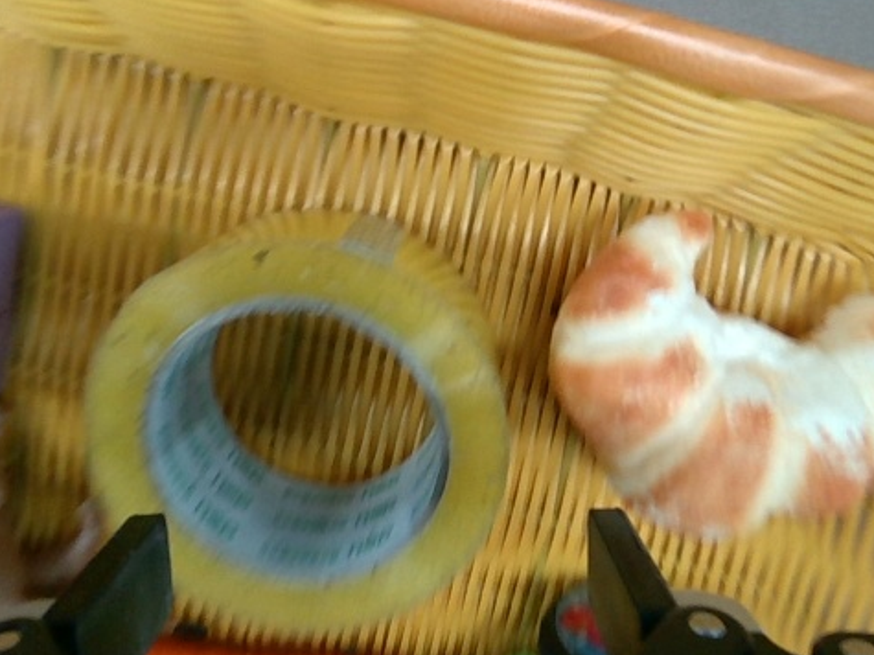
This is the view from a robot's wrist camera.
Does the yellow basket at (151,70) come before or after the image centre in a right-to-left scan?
after
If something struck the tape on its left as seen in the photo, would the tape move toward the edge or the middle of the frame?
the middle
